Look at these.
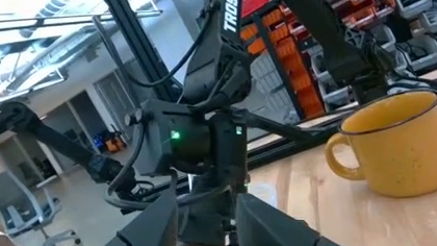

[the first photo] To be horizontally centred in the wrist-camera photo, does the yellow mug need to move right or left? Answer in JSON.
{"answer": "left"}
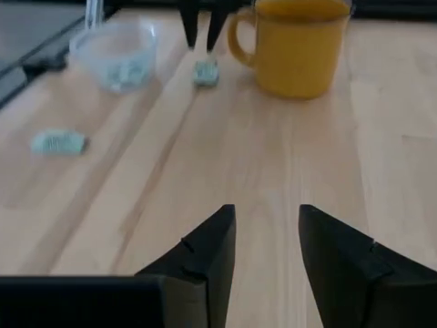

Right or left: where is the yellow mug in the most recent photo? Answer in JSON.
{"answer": "right"}
